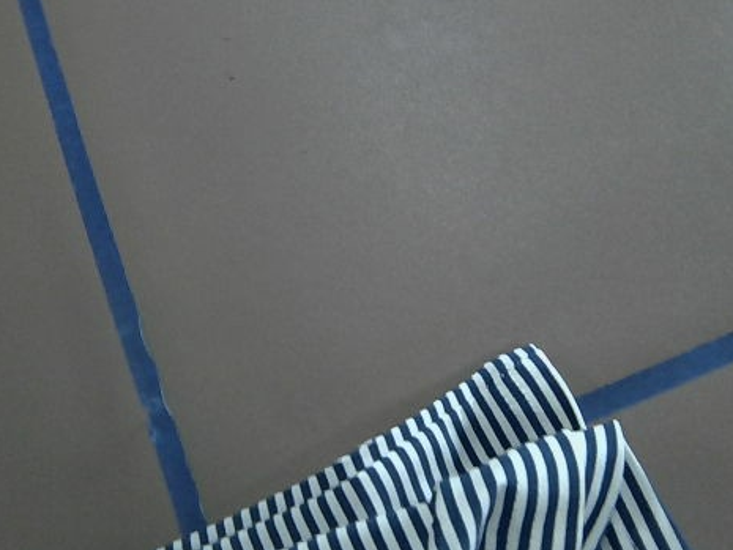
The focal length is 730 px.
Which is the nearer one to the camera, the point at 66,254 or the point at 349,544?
the point at 349,544

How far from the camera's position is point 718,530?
241 mm

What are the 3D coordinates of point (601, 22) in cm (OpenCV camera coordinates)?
(10.0, -10.8, 31.4)

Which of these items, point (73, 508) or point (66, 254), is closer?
point (73, 508)

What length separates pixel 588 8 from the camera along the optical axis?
31.7 centimetres

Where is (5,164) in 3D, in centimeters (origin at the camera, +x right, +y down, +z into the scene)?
(-15.4, -4.7, 30.8)

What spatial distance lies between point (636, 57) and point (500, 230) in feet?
0.323

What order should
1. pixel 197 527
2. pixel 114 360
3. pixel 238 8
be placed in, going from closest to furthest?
1. pixel 197 527
2. pixel 114 360
3. pixel 238 8

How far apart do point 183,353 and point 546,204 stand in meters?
0.151

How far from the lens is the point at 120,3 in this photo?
334mm

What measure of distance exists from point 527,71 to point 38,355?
0.228 meters

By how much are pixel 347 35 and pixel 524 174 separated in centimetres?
10.1

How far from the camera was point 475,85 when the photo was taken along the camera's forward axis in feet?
1.008

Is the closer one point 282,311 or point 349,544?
point 349,544

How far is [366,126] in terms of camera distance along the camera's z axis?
30.4 centimetres

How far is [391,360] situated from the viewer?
0.268m

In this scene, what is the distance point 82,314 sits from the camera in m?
0.281

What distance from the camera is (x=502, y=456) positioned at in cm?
22.1

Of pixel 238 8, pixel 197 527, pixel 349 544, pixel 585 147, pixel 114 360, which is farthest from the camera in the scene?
pixel 238 8

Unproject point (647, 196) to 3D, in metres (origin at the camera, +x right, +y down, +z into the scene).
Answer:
(0.108, -0.030, 0.285)

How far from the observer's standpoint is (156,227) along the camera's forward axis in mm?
293

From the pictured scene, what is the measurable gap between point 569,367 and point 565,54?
135mm

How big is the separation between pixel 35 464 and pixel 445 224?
0.579 feet
